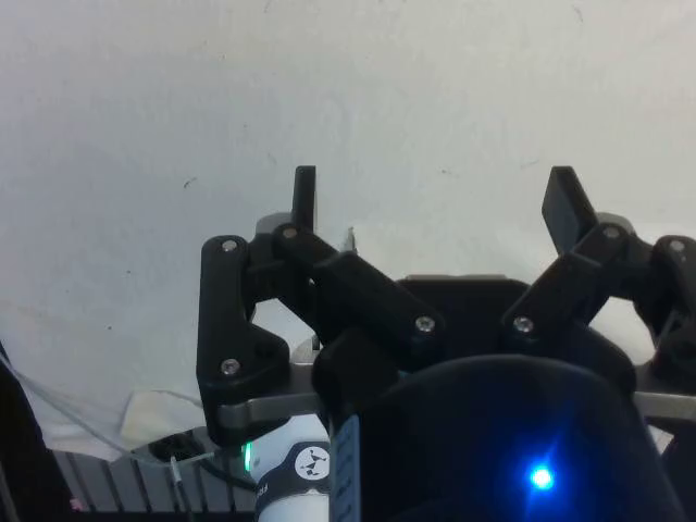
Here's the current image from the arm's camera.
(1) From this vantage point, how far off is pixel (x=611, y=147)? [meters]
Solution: 0.570
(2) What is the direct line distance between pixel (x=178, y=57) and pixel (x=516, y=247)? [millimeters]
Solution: 349
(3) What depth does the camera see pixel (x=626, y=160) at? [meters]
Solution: 0.578
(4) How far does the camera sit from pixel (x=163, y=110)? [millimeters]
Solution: 541
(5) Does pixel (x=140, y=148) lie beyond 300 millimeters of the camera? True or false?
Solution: True
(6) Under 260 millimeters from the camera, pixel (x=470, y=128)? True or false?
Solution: False
